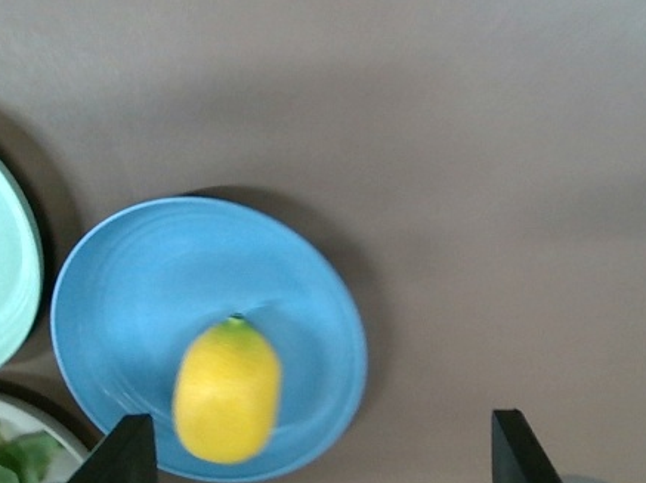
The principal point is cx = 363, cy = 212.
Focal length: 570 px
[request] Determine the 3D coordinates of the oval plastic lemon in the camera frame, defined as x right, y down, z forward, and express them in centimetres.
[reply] (-7.6, 10.7, 31.9)
